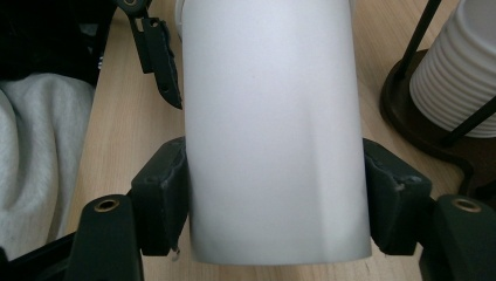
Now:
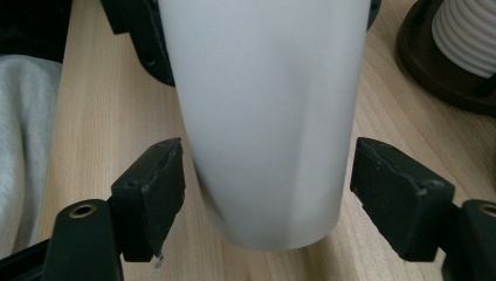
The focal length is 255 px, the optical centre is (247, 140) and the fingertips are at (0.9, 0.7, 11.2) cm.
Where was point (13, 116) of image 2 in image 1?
[49, 123]
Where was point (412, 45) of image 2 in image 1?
[393, 98]
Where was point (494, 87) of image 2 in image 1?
[455, 139]
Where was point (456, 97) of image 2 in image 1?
[426, 145]
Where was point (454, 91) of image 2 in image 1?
[423, 140]
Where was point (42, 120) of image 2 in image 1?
[70, 127]
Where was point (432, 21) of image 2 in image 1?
[410, 79]
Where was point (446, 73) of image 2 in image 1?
[418, 124]
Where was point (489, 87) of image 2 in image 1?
[451, 139]
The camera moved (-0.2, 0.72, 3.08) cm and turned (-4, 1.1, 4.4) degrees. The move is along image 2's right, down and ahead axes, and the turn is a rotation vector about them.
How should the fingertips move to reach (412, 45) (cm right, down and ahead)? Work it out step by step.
Match in image 1: (393, 98)
Lens distortion: small
Without the rotation = (393, 98) rotated by (4, -1.1, -4.4) degrees = (384, 69)
Parallax in x = 384 - 412 = -28 px
Pixels from centre = 384 - 247 = 137 px
Depth = (focal length * move right - pixels from centre * move ahead) / parallax = (255 * (-0.2) - 137 * 3.08) / (-28) = (-51 - 421.96) / (-28) = -472.96 / (-28) = 16.9 cm
Right of the camera = (x - centre x) * depth / focal length = (412 - 247) * 16.9 / 255 = 10.9 cm
Down from the camera = (y - centre y) * depth / focal length = (45 - 140) * 16.9 / 255 = -6.3 cm
From the fingertips = (right, down, depth) - fingertips = (10.9, -6.3, 16.9) - (0.9, 0.7, 11.2) = (10.0, -7.0, 5.7) cm
Would closing now pinch that exact spot? no
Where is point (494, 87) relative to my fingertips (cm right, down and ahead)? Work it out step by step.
Match in image 1: (455, 139)
Lens distortion: small
Without the rotation = (455, 139) rotated by (4, -1.1, -4.4) degrees = (447, 106)
Parallax in x = 447 - 494 = -47 px
Pixels from centre = 447 - 247 = 200 px
Depth = (focal length * move right - pixels from centre * move ahead) / parallax = (255 * (-0.2) - 200 * 3.08) / (-47) = (-51 - 616) / (-47) = -667 / (-47) = 14.2 cm
Right of the camera = (x - centre x) * depth / focal length = (494 - 247) * 14.2 / 255 = 13.8 cm
Down from the camera = (y - centre y) * depth / focal length = (87 - 140) * 14.2 / 255 = -3.0 cm
From the fingertips = (right, down, depth) - fingertips = (13.8, -3.0, 14.2) - (0.9, 0.7, 11.2) = (12.9, -3.7, 3.0) cm
Would closing now pinch that exact spot? no
